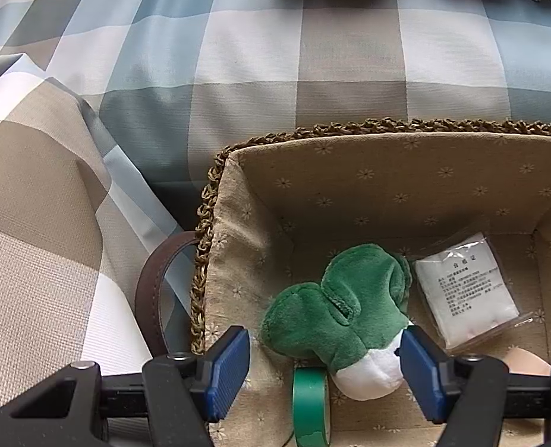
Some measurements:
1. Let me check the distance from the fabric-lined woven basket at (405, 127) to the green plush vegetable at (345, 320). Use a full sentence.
Between the fabric-lined woven basket at (405, 127) and the green plush vegetable at (345, 320), the distance is 10.6 centimetres.
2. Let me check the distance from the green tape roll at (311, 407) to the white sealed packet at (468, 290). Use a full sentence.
Between the green tape roll at (311, 407) and the white sealed packet at (468, 290), the distance is 11.4 centimetres.
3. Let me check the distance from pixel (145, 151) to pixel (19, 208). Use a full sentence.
Between pixel (145, 151) and pixel (19, 208), the distance is 12.6 centimetres.
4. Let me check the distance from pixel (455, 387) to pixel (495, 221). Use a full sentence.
Between pixel (455, 387) and pixel (495, 221), the distance is 21.1 centimetres.
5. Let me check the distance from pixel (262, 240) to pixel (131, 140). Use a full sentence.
Between pixel (262, 240) and pixel (131, 140), the distance is 10.1 centimetres.
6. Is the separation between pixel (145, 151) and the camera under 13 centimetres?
No.
